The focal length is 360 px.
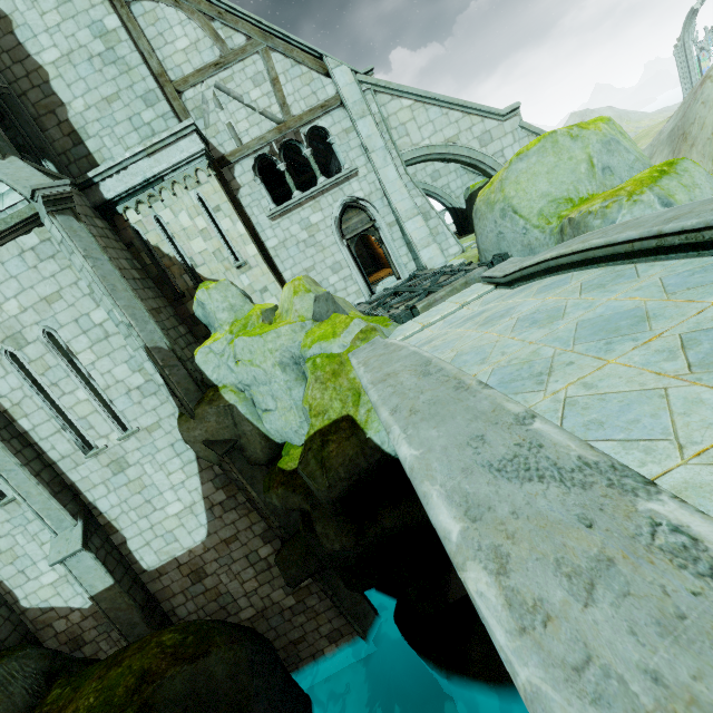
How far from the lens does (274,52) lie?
11.1 metres

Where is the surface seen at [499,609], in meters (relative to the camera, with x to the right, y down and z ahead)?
(0.43, 0.76, 1.07)

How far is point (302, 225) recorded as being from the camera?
12.3 m

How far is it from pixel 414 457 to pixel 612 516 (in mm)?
948

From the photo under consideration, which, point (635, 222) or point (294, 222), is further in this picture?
point (294, 222)

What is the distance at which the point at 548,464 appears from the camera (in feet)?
4.80

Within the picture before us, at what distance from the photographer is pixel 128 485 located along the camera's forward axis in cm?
916

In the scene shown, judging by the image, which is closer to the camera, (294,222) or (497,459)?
(497,459)

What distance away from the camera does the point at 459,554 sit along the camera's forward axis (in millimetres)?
1300

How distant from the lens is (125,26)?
10.3 meters

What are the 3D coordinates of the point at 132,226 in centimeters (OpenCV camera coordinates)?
(-674, -390, 1071)

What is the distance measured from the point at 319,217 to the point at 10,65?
9149 millimetres

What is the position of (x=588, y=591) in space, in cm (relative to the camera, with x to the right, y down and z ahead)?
(65, 66, 100)

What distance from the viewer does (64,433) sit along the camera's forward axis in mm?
8672

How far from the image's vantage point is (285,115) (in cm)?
1148

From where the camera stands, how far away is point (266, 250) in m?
12.3

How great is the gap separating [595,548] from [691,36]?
74526 millimetres

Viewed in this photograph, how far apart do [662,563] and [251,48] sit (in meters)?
14.7

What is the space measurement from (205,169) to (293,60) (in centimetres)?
453

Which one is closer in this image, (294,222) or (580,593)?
(580,593)

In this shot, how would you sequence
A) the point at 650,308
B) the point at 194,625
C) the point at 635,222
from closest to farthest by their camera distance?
1. the point at 650,308
2. the point at 635,222
3. the point at 194,625

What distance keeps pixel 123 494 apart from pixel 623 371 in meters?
10.9

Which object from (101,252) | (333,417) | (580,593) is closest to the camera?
(580,593)
